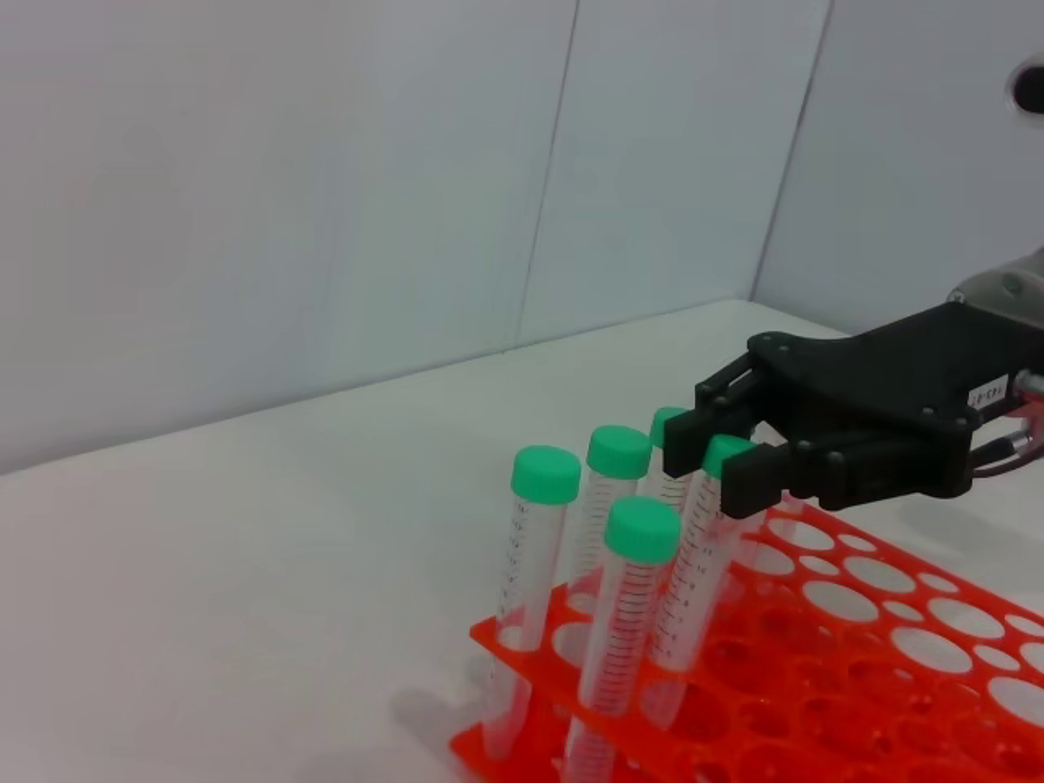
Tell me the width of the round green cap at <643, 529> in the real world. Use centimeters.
Approximately 2.0 centimeters
